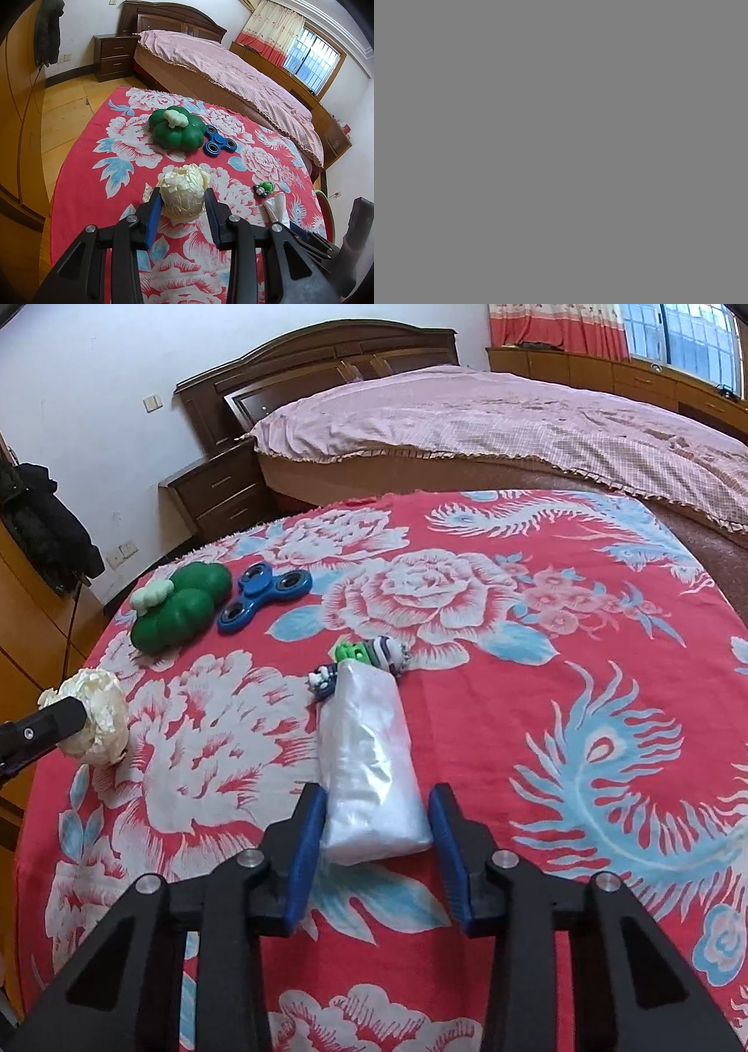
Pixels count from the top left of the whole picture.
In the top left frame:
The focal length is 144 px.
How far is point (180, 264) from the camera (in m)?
0.122
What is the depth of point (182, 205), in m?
0.109
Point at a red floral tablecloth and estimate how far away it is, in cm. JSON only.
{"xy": [94, 187], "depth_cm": 14.4}
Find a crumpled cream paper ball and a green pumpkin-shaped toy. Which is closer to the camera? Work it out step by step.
Crumpled cream paper ball: pixel (183, 191), depth ≈ 11.1 cm
Green pumpkin-shaped toy: pixel (177, 131), depth ≈ 20.4 cm
Compare the depths: 11.1 < 20.4
Closer to the camera: crumpled cream paper ball
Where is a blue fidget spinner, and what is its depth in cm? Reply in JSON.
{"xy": [218, 142], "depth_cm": 24.6}
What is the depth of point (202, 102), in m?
0.338
